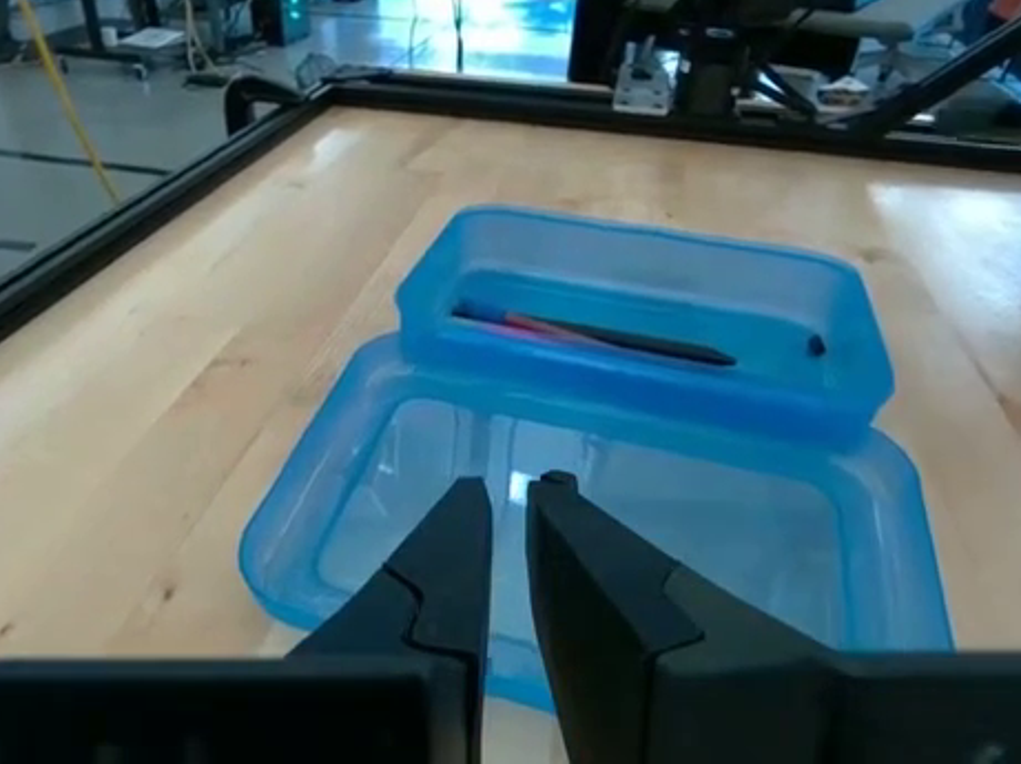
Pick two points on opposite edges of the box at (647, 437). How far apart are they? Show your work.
Actual span ≈ 24.4 cm
Edges: (261, 498), (885, 401)
Apparent span = sqrt((885 - 261)^2 + (498 - 401)^2) = 631 px
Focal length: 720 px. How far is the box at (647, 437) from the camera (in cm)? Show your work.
Distance from the camera = focal length * actual span / apparent span = 720 * 24.4 / 631 = 27.8 cm
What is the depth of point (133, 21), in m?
3.750
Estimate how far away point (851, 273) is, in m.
0.361
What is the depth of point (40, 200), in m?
2.459
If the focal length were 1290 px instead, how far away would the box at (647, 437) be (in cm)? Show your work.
Distance from the camera = focal length * actual span / apparent span = 1290 * 24.4 / 631 = 49.9 cm
